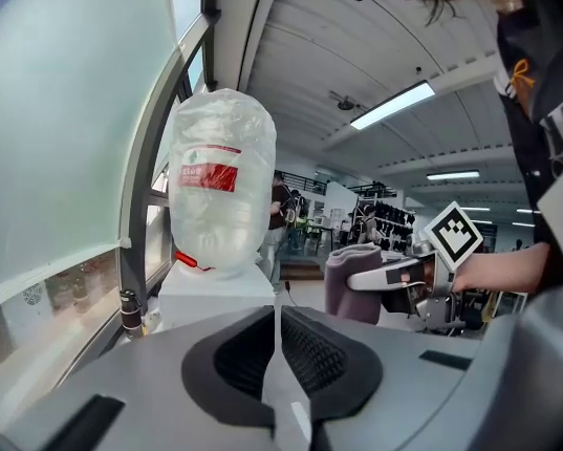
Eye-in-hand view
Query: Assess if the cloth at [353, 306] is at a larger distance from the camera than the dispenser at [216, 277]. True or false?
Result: false
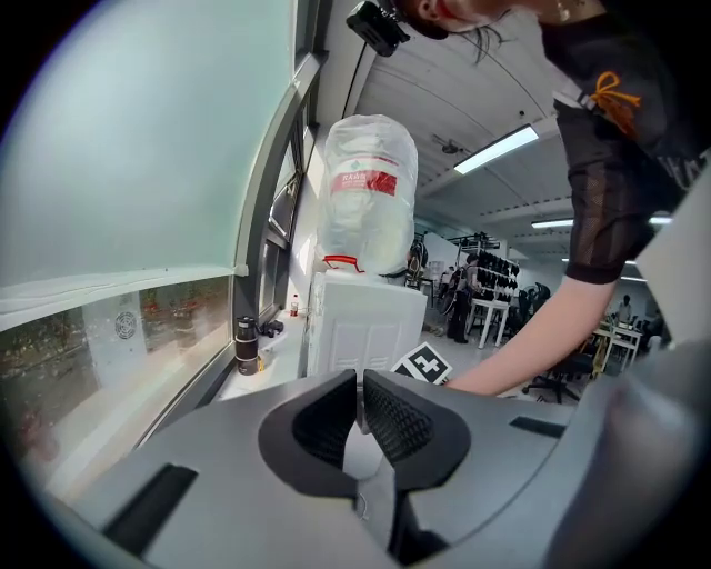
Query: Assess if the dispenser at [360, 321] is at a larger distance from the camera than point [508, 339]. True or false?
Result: false
